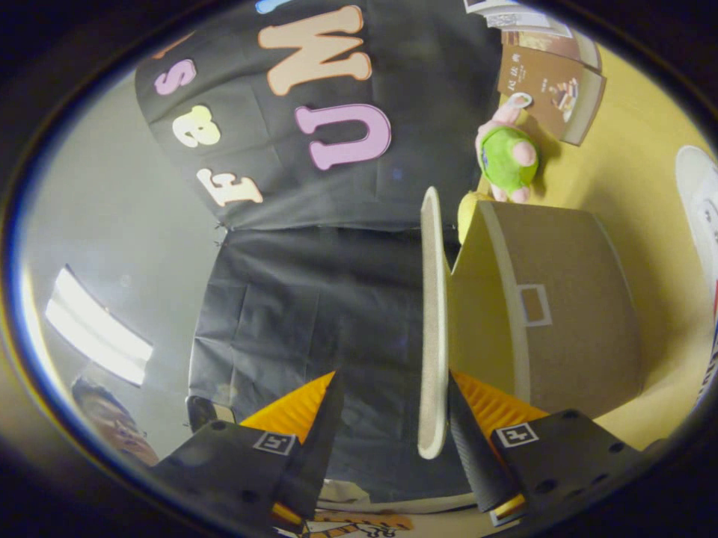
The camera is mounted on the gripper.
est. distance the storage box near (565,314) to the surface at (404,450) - 793 mm
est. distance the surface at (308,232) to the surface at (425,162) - 649 mm
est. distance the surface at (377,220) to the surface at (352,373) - 733 mm
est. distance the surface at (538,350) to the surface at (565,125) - 315 mm
